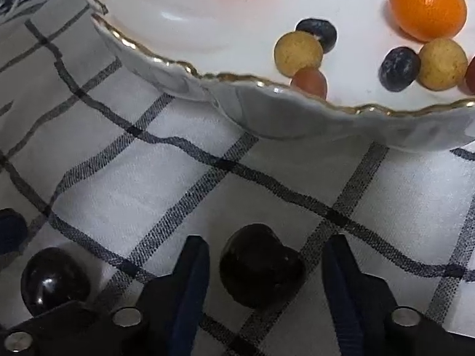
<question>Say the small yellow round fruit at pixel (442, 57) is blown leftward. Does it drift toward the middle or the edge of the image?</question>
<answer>the middle</answer>
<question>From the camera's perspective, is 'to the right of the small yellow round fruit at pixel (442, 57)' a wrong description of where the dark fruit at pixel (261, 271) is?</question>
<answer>yes</answer>
